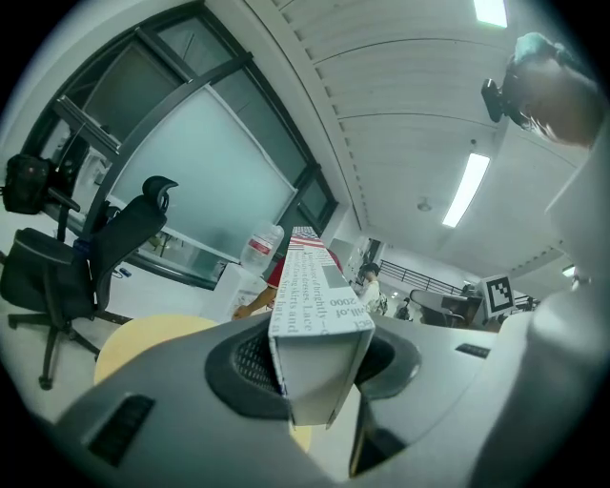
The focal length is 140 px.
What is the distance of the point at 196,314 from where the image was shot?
899mm

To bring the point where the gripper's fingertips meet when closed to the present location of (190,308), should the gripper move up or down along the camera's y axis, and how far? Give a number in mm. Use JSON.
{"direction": "down", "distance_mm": 475}

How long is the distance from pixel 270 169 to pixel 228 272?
4.030ft

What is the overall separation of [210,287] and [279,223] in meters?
1.126

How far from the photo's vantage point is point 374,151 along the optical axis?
1.677 m

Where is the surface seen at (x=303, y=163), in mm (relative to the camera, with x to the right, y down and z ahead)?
(-53, -1193, 2048)

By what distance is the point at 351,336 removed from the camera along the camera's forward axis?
6.3 cm

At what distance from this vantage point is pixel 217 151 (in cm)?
107.6

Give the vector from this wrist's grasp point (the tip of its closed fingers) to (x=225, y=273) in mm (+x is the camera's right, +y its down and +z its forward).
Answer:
(-700, 218, 1001)

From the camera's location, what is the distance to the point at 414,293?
219mm

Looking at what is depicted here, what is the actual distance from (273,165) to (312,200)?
1.050m

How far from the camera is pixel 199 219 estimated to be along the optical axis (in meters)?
1.166

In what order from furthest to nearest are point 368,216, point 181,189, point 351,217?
point 368,216 > point 351,217 > point 181,189

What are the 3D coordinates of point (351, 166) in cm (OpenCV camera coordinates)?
(71.2, -121.0, 211.9)

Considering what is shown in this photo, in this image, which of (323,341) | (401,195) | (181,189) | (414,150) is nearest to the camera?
(323,341)

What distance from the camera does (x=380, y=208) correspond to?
271.4 cm

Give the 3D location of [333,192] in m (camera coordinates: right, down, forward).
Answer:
(0.487, -0.921, 2.591)

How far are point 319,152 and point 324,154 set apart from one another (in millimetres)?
78

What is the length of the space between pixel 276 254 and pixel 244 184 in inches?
40.13

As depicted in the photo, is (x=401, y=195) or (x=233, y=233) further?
(x=401, y=195)

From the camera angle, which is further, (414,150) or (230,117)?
(414,150)

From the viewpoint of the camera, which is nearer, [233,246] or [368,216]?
[233,246]

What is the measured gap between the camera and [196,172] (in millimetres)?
1009

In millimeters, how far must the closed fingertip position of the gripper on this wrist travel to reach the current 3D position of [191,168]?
1479

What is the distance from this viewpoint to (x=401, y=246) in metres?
3.169

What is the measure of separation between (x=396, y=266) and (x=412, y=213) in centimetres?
648.1

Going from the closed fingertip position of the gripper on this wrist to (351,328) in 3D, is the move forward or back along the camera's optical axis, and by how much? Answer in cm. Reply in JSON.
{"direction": "back", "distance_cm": 4.6}
